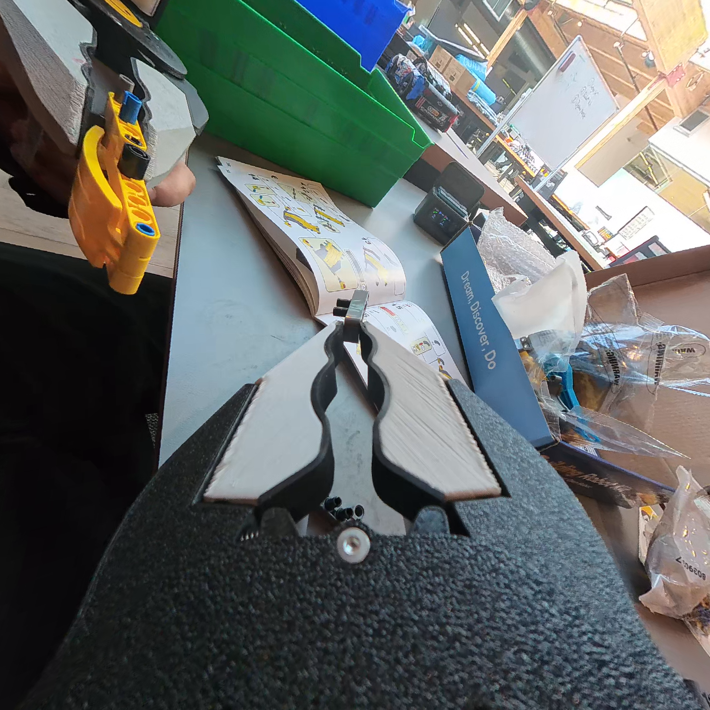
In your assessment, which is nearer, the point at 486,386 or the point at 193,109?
the point at 193,109

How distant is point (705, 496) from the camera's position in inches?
11.39

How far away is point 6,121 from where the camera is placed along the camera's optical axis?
16.2cm

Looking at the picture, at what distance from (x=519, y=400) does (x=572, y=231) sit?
2.11m

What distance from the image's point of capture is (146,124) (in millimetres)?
119

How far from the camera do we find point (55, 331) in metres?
0.24

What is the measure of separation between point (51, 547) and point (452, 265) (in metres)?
0.45

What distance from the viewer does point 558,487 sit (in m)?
0.07

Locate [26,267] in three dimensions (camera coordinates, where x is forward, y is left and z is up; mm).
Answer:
(243, 269, 71)

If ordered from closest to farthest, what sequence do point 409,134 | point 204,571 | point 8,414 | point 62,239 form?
point 204,571
point 8,414
point 409,134
point 62,239

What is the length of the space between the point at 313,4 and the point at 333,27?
0.128ft

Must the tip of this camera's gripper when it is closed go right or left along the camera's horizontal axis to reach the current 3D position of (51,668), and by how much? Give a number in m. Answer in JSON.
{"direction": "left", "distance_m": 0.042}

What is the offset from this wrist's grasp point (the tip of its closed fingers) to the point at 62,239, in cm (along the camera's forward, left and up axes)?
(70.4, 84.1, 31.7)

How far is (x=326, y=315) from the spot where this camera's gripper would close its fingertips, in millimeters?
86

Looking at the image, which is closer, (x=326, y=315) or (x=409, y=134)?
(x=326, y=315)

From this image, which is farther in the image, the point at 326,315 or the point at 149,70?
the point at 326,315

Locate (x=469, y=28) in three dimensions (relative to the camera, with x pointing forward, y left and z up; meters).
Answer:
(4.161, -1.604, 4.558)

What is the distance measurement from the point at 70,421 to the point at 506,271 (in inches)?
20.52

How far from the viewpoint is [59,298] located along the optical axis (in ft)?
0.82

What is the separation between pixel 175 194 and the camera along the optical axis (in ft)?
0.59

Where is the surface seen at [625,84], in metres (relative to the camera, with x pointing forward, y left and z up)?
(4.723, -4.283, 4.289)

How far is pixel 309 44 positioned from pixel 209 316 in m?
0.44

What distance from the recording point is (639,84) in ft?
15.32

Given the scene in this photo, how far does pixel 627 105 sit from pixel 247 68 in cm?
735.6

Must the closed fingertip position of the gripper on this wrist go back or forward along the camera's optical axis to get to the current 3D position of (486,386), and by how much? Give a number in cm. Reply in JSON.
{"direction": "forward", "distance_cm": 13.2}

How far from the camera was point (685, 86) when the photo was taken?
453.0 centimetres

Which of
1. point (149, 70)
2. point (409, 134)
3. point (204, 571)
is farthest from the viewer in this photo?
point (409, 134)
